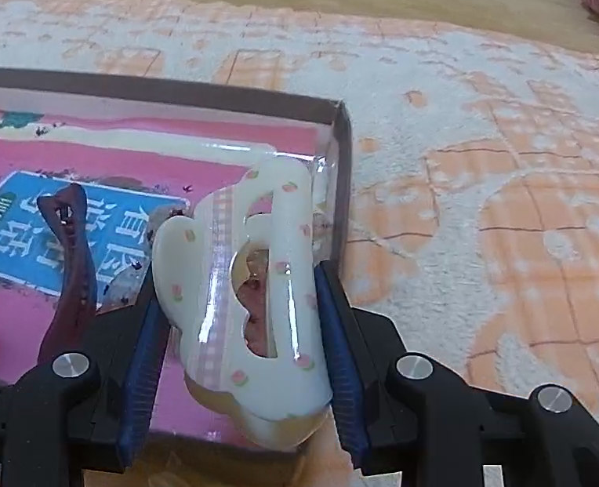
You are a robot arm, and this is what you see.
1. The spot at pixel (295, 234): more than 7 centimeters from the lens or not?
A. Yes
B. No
A. Yes
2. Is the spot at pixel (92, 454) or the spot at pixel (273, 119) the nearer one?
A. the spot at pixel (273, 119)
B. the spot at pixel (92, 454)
B. the spot at pixel (92, 454)
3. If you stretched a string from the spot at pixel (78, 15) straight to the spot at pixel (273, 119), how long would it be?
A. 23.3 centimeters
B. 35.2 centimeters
B. 35.2 centimeters
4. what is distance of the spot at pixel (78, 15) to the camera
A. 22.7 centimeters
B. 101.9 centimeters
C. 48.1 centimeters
C. 48.1 centimeters
